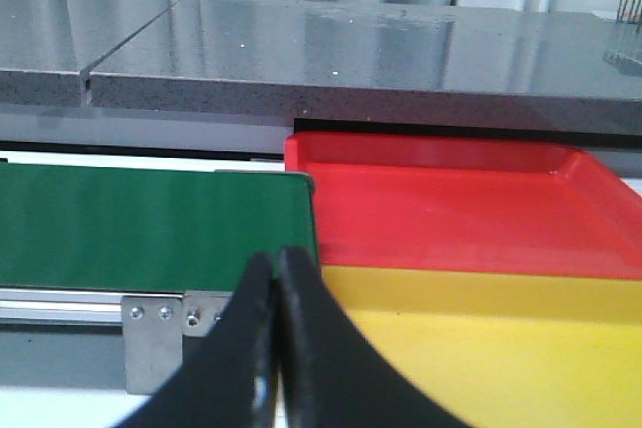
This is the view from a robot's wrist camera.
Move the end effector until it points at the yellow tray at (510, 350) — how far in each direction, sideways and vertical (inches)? 5.9 inches right, 7.3 inches down.
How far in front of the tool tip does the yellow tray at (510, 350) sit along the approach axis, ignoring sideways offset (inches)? 7.9 inches.
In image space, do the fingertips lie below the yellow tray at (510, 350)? No.
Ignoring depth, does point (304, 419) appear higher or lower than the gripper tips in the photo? Lower.
